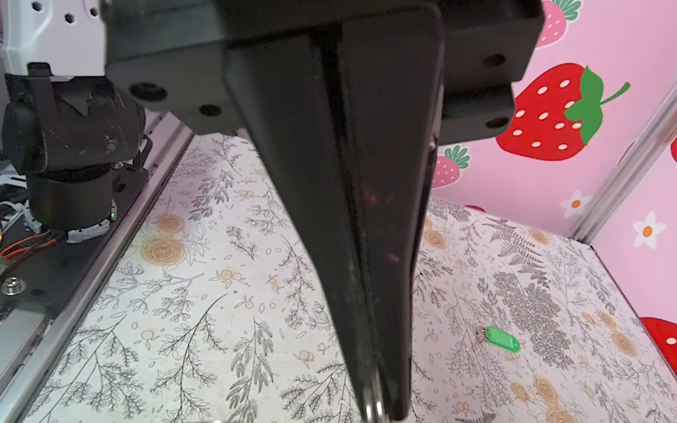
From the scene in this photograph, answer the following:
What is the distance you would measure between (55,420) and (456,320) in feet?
1.256

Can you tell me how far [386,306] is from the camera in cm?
8.9

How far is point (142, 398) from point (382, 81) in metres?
0.334

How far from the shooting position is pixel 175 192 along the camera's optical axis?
525 mm

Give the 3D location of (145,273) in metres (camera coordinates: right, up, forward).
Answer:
(-0.179, -0.055, 0.425)

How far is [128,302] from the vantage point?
0.397 m

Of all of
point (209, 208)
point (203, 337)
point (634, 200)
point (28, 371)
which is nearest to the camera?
point (28, 371)

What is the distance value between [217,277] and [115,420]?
0.497 feet

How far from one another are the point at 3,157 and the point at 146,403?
292 mm

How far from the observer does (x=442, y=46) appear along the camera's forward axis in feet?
0.279

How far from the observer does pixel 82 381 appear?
336 mm

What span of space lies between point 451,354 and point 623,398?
0.234m

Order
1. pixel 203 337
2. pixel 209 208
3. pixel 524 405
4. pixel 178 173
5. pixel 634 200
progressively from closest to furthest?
pixel 203 337 → pixel 524 405 → pixel 209 208 → pixel 178 173 → pixel 634 200

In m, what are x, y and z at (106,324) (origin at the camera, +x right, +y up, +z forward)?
(-0.188, -0.089, 0.375)

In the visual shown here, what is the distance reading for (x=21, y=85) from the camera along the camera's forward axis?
13.09 inches

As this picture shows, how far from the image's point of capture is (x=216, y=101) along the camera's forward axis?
0.376 ft

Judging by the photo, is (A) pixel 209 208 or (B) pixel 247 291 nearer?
(B) pixel 247 291

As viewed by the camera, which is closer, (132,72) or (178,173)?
(132,72)

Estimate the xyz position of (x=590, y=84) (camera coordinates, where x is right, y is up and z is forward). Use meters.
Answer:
(0.417, 0.196, 0.657)

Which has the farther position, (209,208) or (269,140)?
(209,208)

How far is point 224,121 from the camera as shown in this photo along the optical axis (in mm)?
131

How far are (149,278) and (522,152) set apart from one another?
2.007 feet

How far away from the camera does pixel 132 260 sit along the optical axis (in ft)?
1.422
